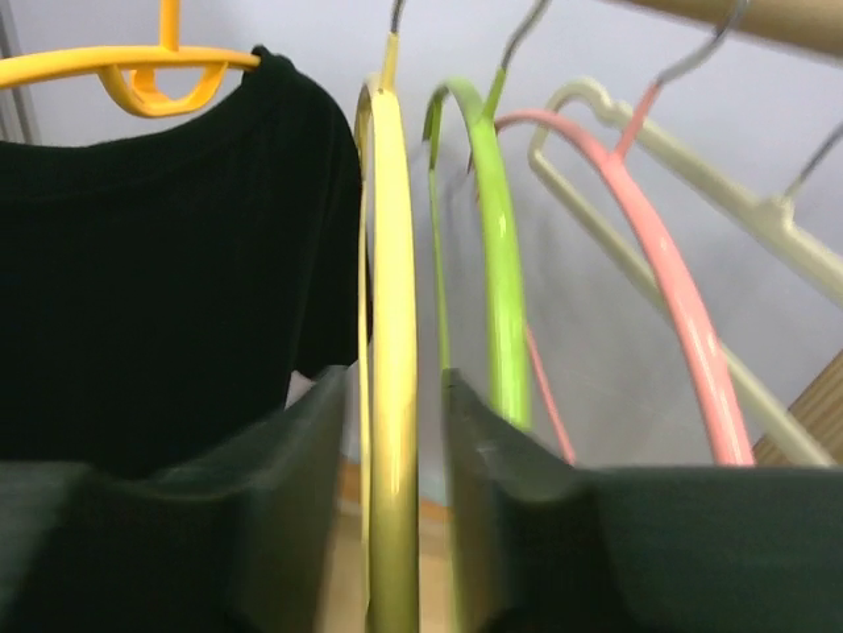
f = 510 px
camera-to-black t-shirt near x=179, y=260 distance ... 9.3 in
the black t-shirt near x=179, y=260 side relative to gripper (left/right) ... left
